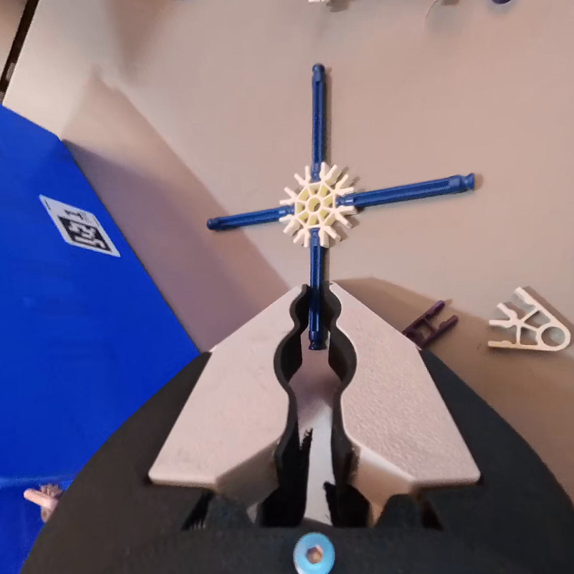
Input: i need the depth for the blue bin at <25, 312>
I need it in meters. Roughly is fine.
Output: I'd say 0.13 meters.
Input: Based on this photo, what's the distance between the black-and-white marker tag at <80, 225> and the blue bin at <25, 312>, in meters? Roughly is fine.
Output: Roughly 0.09 meters in a straight line.
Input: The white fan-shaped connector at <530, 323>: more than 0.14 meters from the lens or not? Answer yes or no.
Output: No
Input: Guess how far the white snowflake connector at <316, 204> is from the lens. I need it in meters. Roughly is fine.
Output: 0.16 meters.
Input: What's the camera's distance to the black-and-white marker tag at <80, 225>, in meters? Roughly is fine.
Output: The camera is 0.20 meters from the black-and-white marker tag at <80, 225>.
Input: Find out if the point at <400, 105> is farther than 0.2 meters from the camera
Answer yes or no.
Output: No
